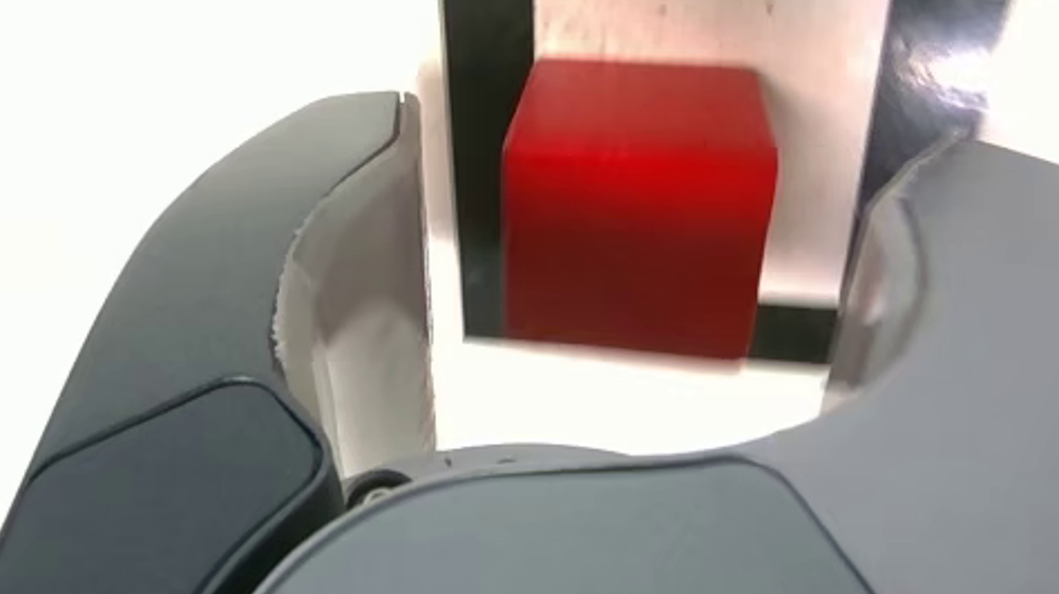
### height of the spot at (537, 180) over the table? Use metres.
0.045 m

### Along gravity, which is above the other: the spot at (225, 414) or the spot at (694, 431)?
The spot at (225, 414)

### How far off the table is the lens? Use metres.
0.162 m

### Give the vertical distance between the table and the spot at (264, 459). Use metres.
0.117 m

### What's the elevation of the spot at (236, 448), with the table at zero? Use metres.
0.116 m

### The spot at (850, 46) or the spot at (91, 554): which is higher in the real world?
The spot at (91, 554)

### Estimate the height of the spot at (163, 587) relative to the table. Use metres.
0.128 m

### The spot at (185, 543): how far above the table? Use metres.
0.125 m

